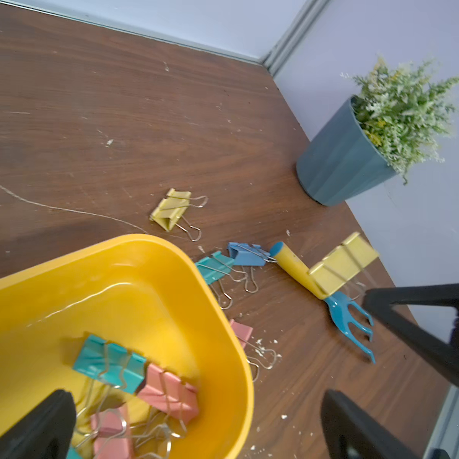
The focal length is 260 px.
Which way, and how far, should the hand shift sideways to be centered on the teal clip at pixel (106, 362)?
left 2.7 inches
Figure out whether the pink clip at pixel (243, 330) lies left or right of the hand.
right
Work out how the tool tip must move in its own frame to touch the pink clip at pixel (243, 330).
right 2.1 inches, down 4.3 inches and forward 5.7 inches
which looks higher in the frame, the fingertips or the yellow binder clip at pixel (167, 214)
the yellow binder clip at pixel (167, 214)
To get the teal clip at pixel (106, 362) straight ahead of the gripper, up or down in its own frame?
down
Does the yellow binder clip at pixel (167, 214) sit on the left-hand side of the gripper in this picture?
yes
